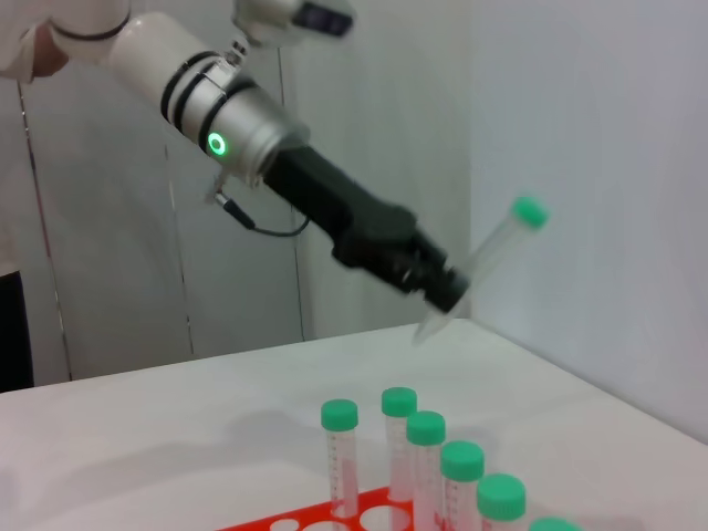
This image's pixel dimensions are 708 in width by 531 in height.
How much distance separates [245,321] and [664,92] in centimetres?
169.9

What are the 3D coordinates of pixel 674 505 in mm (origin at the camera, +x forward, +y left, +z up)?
(493, -228, -173)

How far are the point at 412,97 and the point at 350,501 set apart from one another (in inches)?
41.31

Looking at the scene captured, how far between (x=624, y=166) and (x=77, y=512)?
0.550 meters

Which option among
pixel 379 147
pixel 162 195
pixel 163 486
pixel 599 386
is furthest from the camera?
pixel 162 195

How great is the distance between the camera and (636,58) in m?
0.605

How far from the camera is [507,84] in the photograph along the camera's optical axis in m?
0.802

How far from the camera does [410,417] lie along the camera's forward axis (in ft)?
1.206

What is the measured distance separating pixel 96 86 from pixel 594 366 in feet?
5.191

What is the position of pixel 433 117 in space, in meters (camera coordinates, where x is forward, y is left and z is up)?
(1.256, -0.134, 0.280)

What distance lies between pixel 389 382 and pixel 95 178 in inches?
56.05

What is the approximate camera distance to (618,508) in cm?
49.0

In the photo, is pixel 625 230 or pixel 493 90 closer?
pixel 625 230

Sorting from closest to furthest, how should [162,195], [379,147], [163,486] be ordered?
[163,486] → [379,147] → [162,195]

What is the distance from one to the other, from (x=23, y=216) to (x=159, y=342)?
0.521 metres

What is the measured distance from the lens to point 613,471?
1.774ft

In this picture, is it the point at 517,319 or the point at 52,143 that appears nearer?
the point at 517,319

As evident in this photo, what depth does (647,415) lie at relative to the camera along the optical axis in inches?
24.86

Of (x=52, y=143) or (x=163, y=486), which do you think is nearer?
(x=163, y=486)

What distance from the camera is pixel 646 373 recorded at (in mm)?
636

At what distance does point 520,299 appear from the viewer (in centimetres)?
82.3

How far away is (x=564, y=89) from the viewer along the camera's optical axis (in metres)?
0.702

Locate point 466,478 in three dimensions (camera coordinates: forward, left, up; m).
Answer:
(0.321, -0.050, -0.101)
